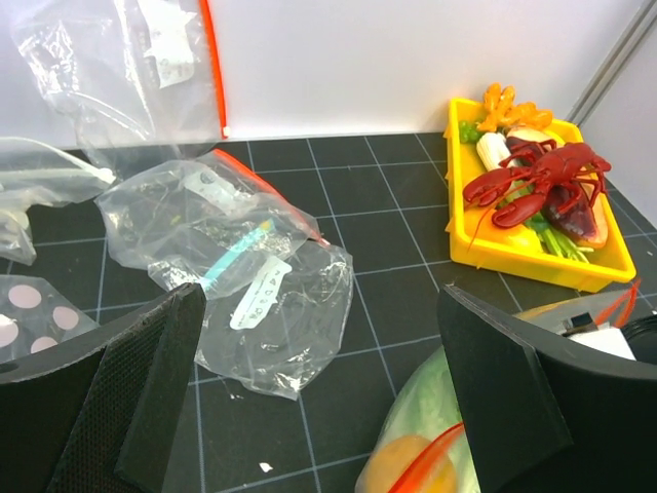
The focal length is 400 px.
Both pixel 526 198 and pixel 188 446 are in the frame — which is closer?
pixel 188 446

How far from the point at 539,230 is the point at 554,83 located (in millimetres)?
381

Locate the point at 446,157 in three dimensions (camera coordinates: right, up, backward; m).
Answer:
(0.213, 0.166, -0.734)

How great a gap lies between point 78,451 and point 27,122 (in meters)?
0.70

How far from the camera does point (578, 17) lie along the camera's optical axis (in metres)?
0.70

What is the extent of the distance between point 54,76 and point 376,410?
1.826 feet

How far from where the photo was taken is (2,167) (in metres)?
0.51

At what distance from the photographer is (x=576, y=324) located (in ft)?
0.75

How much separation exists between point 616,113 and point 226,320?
0.84 meters

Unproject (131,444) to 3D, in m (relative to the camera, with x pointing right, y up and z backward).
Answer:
(-0.046, -0.046, -0.093)

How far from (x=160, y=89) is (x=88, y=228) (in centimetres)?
21.6

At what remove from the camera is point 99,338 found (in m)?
0.10

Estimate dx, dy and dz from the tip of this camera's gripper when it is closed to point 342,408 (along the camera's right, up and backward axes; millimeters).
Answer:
(17, -151, -278)

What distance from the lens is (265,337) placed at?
45.1 centimetres

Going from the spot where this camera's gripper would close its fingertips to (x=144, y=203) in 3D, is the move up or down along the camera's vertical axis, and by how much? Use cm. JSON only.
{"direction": "up", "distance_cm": 7.4}

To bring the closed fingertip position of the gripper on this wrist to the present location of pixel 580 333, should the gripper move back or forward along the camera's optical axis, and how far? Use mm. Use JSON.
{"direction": "forward", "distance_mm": 63}

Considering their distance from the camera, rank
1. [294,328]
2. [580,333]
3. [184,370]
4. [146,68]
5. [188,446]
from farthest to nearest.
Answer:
[146,68], [294,328], [188,446], [580,333], [184,370]

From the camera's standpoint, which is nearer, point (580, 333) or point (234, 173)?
point (580, 333)

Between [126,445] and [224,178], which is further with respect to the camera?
[224,178]

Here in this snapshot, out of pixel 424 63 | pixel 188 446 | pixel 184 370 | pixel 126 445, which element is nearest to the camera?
pixel 126 445

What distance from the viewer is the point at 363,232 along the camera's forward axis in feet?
1.94

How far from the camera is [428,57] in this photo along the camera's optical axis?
68.4 centimetres

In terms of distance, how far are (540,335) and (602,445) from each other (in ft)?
0.11

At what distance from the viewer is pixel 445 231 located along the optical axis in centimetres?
61.5

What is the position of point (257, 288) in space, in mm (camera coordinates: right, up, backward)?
(-87, -48, -486)

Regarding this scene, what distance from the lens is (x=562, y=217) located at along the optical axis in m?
0.59

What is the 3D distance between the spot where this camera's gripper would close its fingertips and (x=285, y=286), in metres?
0.35
